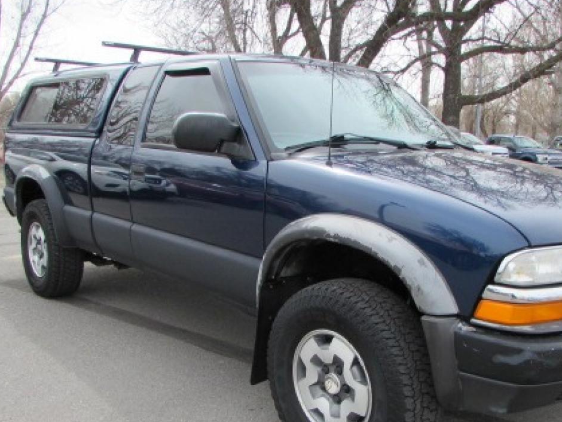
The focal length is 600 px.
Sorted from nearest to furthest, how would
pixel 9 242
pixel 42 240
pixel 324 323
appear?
pixel 324 323, pixel 42 240, pixel 9 242

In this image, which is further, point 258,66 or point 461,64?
point 461,64

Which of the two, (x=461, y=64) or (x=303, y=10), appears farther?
(x=461, y=64)

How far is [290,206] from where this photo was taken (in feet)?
9.19

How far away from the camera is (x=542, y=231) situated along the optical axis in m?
2.15

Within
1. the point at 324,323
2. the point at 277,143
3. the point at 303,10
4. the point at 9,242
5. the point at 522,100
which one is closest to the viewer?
the point at 324,323

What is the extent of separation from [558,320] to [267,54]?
7.72 ft

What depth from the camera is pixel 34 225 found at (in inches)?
200

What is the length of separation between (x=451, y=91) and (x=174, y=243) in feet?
43.0

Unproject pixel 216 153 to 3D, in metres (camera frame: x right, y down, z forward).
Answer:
(-0.34, -0.30, 3.22)

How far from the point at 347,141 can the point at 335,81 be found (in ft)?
2.19

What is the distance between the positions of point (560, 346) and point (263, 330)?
1.40m

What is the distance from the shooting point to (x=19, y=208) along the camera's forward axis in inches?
213

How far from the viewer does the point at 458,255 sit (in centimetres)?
218

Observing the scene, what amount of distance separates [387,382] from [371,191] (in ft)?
2.55

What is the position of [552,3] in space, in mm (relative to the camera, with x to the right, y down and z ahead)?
(5642, -4307, 12516)

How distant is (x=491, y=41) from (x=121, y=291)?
12.0m

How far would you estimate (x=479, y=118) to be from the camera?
38517 mm

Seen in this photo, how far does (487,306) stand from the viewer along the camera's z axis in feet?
6.95

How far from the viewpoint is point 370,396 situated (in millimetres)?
2403

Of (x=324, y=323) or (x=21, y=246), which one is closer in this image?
(x=324, y=323)

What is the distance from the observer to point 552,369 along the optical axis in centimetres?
206

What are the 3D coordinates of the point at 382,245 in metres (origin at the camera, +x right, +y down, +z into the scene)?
(0.40, 0.14, 2.35)
